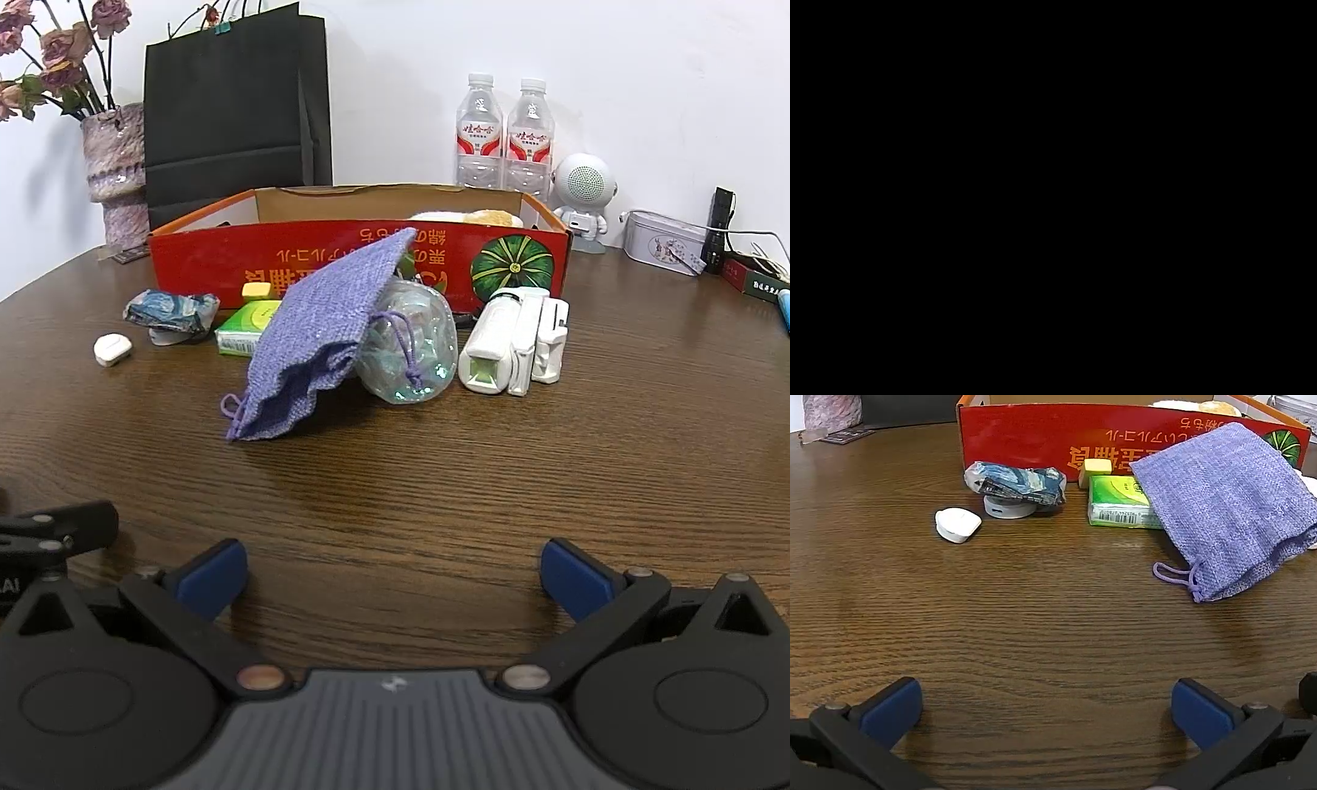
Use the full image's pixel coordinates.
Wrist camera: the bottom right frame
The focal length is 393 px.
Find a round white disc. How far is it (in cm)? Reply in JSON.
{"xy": [1006, 509], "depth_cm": 26.8}
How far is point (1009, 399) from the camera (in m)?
0.47
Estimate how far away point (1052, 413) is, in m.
0.28
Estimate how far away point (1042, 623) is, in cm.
19.1
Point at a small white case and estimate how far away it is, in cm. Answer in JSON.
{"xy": [956, 524], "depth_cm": 24.3}
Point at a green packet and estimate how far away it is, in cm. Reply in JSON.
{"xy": [1116, 498], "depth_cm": 25.9}
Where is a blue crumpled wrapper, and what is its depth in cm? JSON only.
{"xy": [1016, 482], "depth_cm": 27.1}
